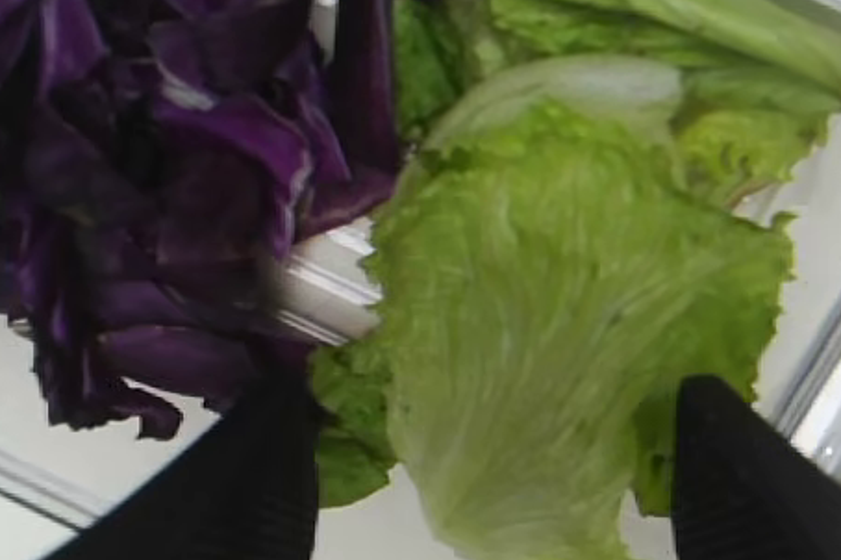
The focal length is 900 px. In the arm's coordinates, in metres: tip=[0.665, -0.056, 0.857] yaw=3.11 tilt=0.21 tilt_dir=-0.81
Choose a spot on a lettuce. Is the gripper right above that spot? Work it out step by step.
Lettuce: at (565, 318)
Going straight down, the gripper lands at: (518, 361)
Error right in the image ≈ 0.008 m
Error up in the image ≈ 0.007 m
Image right, in the arm's axes = (cos(yaw), sin(yaw)) = (cos(3.11), sin(3.11)) = (-1.000, 0.032)
Image up, in the arm's axes = (-sin(yaw), cos(yaw)) = (-0.032, -1.000)
Move = error right · image right + error up · image up = 0.008 · (-1.000, 0.032) + 0.007 · (-0.032, -1.000) = (-0.008, -0.007) m
New position = tip + move = (0.665, -0.056) + (-0.008, -0.007) = (0.657, -0.063) m
Distance to move = √((-0.008)² + (-0.007)²) = 0.011 m
Lined up (within 0.02 m)? 0.011 < 0.02, so yes
